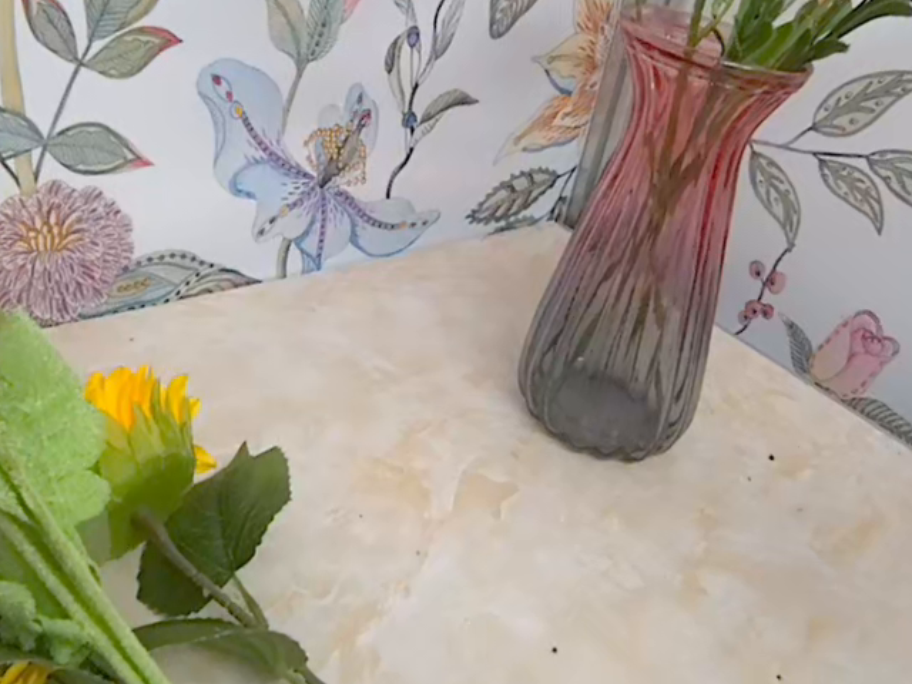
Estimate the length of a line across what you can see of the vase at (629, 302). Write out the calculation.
Physical span: about 20.9 cm
Edges: (580, 448), (715, 47)
Span in the image = sqrt((715 - 580)^2 + (448 - 47)^2) = 423 px
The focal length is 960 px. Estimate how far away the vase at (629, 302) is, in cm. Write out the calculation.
Distance = focal length * physical span / span in the image = 960 * 20.9 / 423 = 47.4 cm
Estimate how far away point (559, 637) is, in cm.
41.0
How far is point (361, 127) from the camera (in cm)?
64.8
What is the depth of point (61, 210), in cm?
52.1
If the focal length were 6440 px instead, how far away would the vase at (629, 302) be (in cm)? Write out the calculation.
Distance = focal length * physical span / span in the image = 6440 * 20.9 / 423 = 318.2 cm
